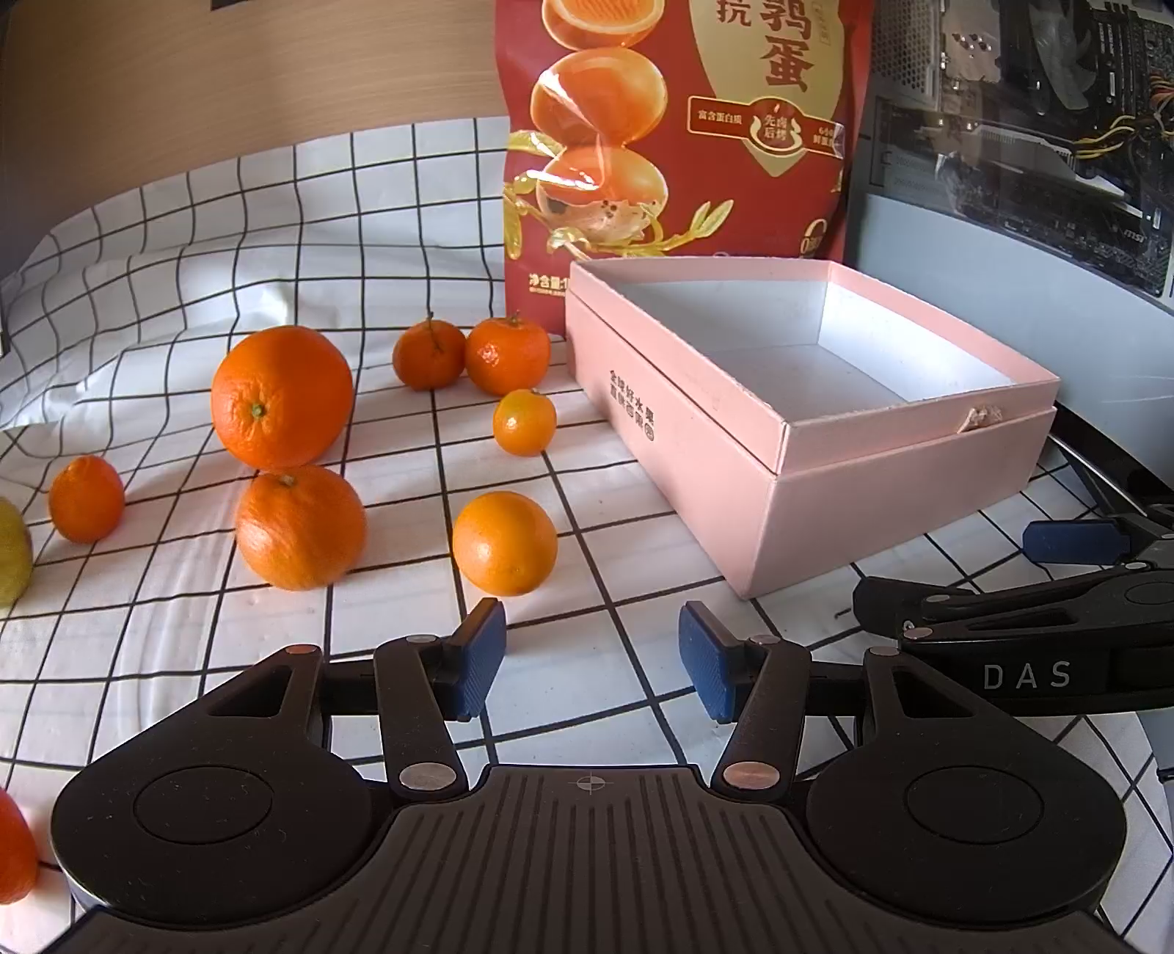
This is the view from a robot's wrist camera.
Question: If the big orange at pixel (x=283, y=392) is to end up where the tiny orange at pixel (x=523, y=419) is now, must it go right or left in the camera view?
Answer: right

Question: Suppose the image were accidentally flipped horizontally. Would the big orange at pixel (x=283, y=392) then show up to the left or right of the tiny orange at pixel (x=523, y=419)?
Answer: right

